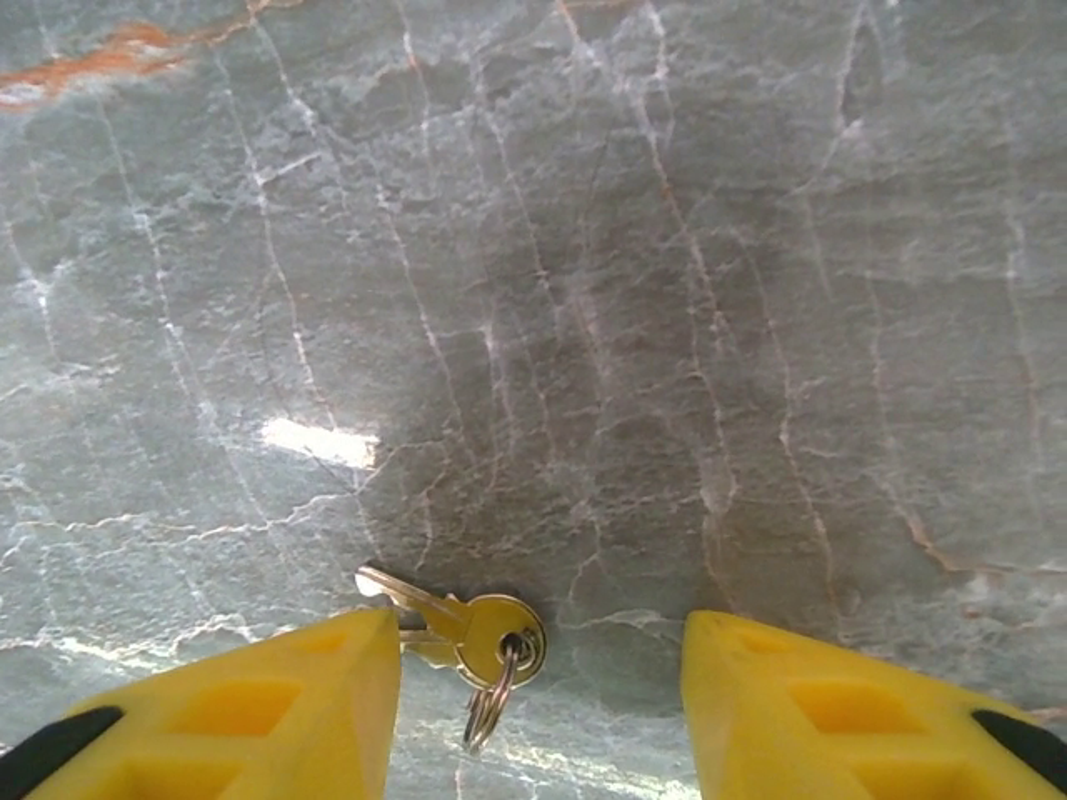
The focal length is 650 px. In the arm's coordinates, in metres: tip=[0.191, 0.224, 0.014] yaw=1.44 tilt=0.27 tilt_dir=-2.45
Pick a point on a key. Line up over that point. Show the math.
Key: at (454, 622)
Spot straight below the gripper: (544, 633)
Gap right in the picture ≈ -0.014 m
Gap up in the picture ≈ 0.001 m
Picture right, in the arm's axes = (cos(yaw), sin(yaw)) = (cos(1.44), sin(1.44)) = (0.130, 0.991)
Picture up, in the arm's axes = (-sin(yaw), cos(yaw)) = (-0.991, 0.130)
Move = gap right × picture right + gap up × picture up = -0.014 × (0.130, 0.991) + 0.001 × (-0.991, 0.130) = (-0.003, -0.014) m
Goal = tip + move = (0.191, 0.224) + (-0.003, -0.014) = (0.188, 0.210) m
Length of the move = √((-0.003)² + (-0.014)²) = 0.014 m
Lined up to begin with (within 0.02 m)? 0.014 < 0.02, so yes
